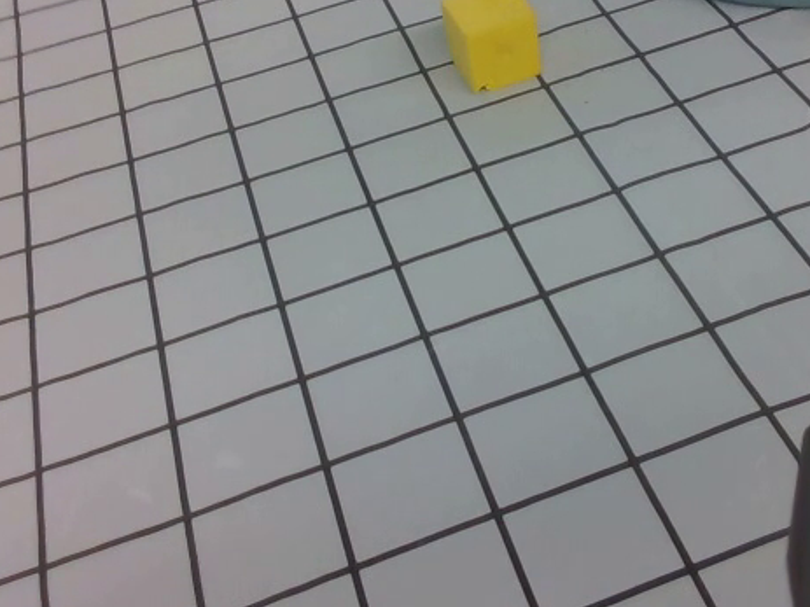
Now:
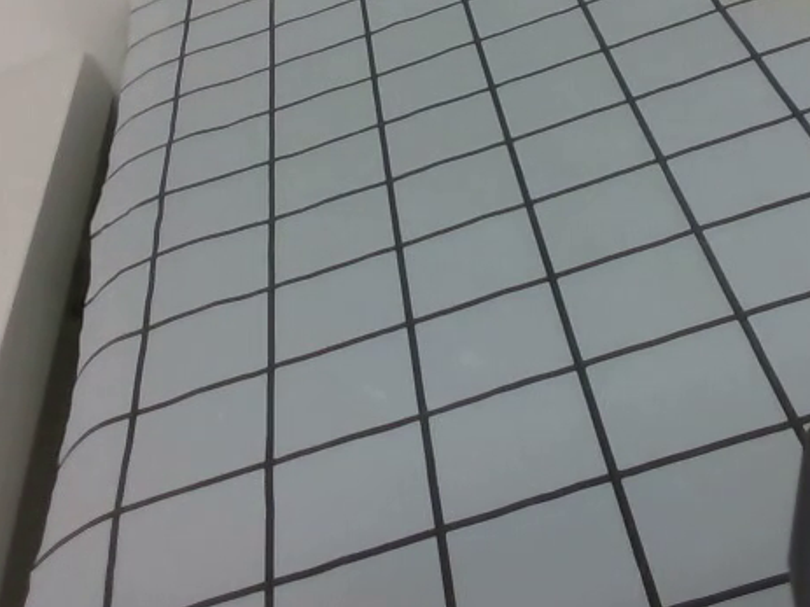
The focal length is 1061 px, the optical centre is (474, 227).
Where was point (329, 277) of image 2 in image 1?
[93, 376]
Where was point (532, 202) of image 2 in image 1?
[284, 303]
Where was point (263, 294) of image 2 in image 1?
[26, 394]
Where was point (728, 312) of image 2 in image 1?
[448, 414]
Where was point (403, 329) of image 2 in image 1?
[166, 431]
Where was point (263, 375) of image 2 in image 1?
[31, 478]
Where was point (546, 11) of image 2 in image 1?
[296, 103]
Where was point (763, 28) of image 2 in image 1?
[483, 140]
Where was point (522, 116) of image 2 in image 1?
[274, 213]
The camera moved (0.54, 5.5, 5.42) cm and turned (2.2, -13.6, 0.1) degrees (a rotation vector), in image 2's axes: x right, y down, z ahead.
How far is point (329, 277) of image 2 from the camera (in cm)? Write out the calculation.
Same point in image 1: (93, 376)
Lens distortion: small
Without the rotation = (93, 376) rotated by (-2.2, 13.6, -0.1) degrees = (359, 409)
Disparity in y = 409 − 277 = 132 px
Pixels from centre = 409 − 227 = 182 px
Depth = (focal length × move down − pixels from centre × move ahead) / disparity = (1061 × 5.5 − 182 × 5.42) / 132 = (5835.5 − 986.44) / 132 = 4849.06 / 132 = 36.7 cm
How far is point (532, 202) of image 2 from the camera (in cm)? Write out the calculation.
Same point in image 1: (284, 303)
Lens distortion: small
Without the rotation = (284, 303) rotated by (-2.2, 13.6, -0.1) degrees = (538, 343)
Disparity in y = 343 − 202 = 141 px
Pixels from centre = 343 − 227 = 116 px
Depth = (focal length × move down − pixels from centre × move ahead) / disparity = (1061 × 5.5 − 116 × 5.42) / 141 = (5835.5 − 628.72) / 141 = 5206.78 / 141 = 36.9 cm
